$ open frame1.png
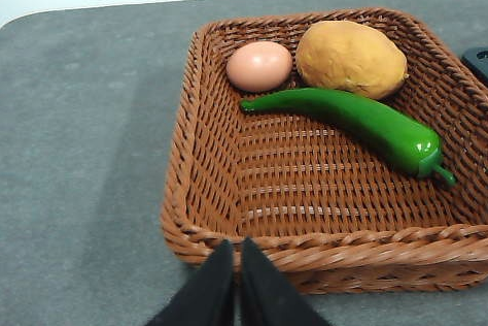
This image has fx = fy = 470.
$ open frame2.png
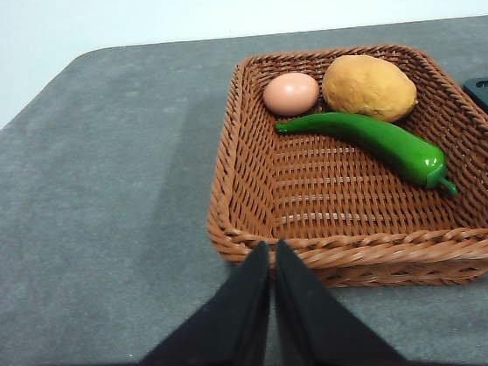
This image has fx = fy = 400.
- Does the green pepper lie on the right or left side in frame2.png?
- Right
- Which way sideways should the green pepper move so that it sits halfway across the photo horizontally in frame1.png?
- Left
